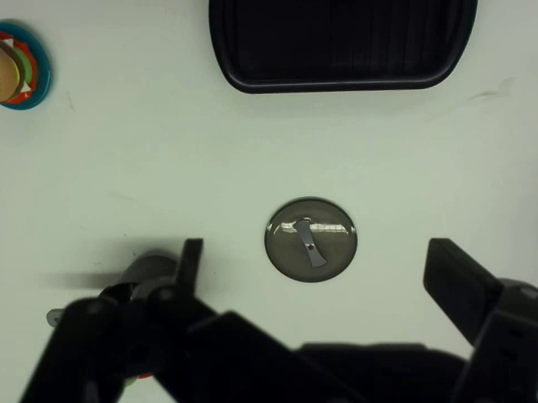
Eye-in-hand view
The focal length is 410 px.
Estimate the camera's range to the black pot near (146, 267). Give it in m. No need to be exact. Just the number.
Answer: 0.50
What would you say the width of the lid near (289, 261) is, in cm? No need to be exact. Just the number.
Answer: 11
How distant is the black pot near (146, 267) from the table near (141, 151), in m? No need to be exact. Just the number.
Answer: 0.14
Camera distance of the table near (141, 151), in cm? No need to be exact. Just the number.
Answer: 51
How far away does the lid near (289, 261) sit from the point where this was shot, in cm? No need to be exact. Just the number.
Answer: 52
